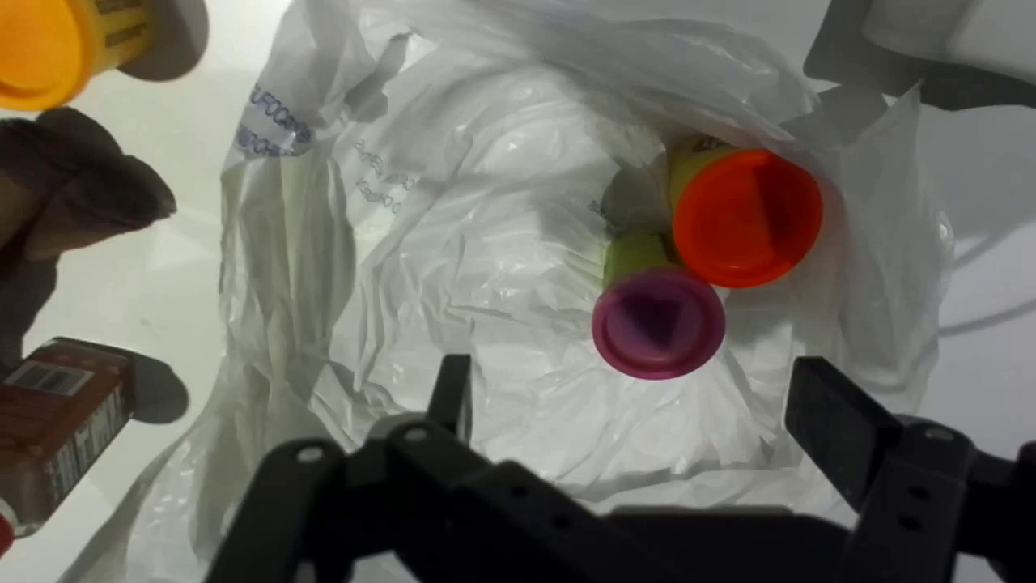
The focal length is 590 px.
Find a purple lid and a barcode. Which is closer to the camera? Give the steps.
Purple lid: at (660, 321), depth ≈ 23.4 cm
Barcode: at (41, 377), depth ≈ 27.3 cm
Depths: 23.4 < 27.3
Closer to the camera: purple lid
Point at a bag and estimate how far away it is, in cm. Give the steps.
Position in the image: (458, 128)
Edges: (220, 291), (943, 291)
Apparent size = 943 - 220 = 723 px
Physical size ≈ 31.2 cm
Depth = focal length · physical size / apparent size = 590 · 31.2 / 723 = 25.5 cm
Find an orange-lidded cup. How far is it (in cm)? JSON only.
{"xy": [70, 39], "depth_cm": 17.9}
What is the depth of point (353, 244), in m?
0.264
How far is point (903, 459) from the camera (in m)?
0.102
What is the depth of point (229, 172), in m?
0.191
